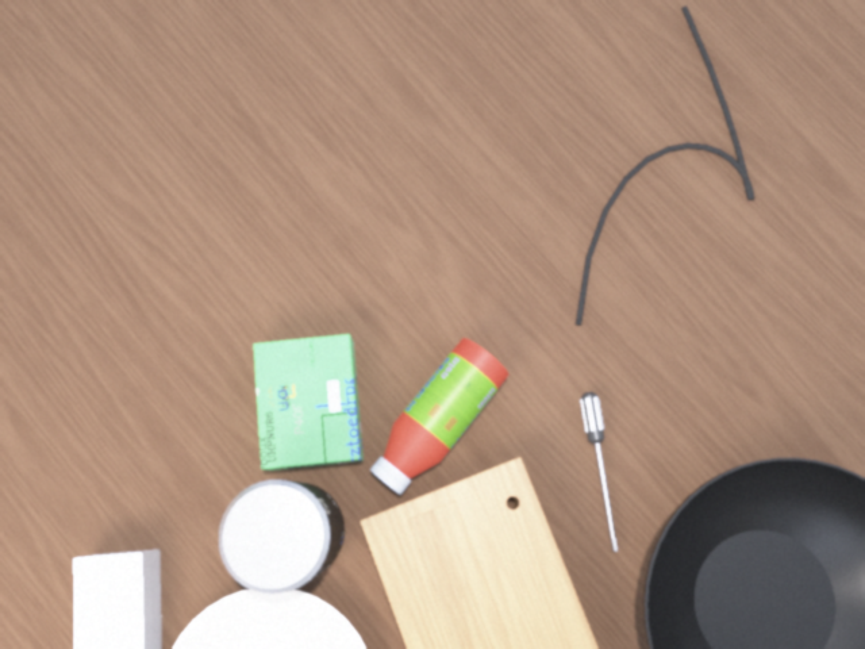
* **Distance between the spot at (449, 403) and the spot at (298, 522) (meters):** 0.147
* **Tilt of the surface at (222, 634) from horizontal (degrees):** 33
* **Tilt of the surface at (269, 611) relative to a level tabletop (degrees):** 35
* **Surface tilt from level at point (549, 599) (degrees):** 0
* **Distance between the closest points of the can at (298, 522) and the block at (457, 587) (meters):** 0.015
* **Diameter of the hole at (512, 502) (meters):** 0.010
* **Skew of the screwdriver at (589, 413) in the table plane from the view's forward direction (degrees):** 7
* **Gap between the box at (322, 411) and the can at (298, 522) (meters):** 0.011
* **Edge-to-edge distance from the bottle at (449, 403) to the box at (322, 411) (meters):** 0.009
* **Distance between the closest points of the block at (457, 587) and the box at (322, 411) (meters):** 0.042
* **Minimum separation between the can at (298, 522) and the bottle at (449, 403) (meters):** 0.037
